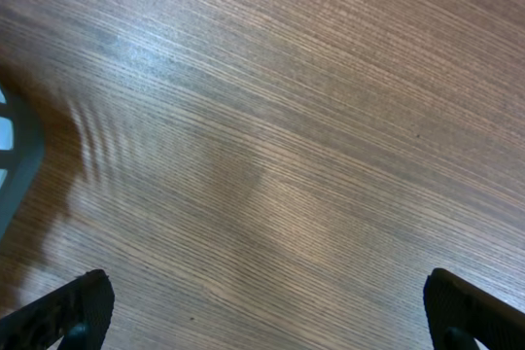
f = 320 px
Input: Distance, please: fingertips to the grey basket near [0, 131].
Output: 16.6 cm
